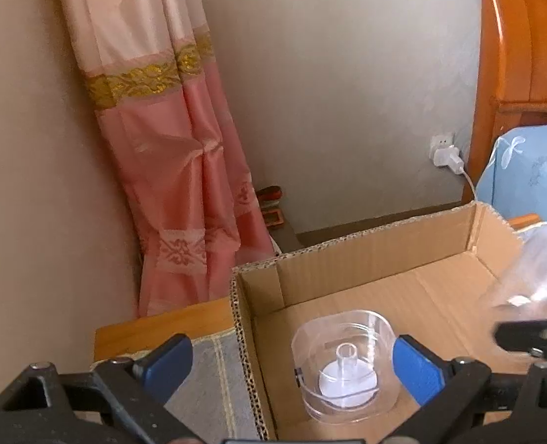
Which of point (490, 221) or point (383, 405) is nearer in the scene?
point (383, 405)

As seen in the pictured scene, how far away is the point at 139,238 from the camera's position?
715 mm

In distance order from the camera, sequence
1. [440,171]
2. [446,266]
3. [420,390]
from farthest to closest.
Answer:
1. [440,171]
2. [446,266]
3. [420,390]

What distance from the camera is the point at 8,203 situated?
31.1 cm

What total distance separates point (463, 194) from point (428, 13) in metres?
0.588

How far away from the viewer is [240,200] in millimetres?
770

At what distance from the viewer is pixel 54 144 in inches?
17.15

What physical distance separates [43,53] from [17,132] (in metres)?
0.154

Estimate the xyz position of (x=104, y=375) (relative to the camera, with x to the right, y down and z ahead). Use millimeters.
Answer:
(-45, 39, 84)

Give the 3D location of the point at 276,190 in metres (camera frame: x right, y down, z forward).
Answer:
(0.008, -0.085, 1.003)

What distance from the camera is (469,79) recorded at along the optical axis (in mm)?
920

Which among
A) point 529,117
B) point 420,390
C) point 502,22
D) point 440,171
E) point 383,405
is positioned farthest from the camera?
point 440,171

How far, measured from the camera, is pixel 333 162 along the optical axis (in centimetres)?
102.4

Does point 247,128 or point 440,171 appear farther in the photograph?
point 440,171

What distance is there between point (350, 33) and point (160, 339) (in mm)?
821

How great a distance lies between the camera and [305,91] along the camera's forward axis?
2.933 ft

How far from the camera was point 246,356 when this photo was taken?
22.4 cm

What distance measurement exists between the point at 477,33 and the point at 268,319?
1003mm

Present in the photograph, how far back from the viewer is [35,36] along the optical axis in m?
0.381

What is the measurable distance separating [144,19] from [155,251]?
0.415 m

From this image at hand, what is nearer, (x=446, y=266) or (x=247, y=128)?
(x=446, y=266)

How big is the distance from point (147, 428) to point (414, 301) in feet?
0.966

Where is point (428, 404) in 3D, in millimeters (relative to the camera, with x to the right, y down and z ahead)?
(34, 40, 68)
